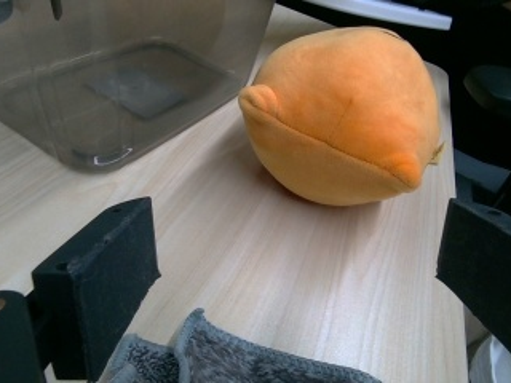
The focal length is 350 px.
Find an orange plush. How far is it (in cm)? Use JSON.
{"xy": [344, 112], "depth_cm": 18.6}
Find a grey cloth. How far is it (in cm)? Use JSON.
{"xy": [224, 359], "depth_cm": 15.2}
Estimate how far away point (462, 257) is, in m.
0.090
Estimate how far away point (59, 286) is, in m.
0.061
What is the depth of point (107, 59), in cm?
17.3
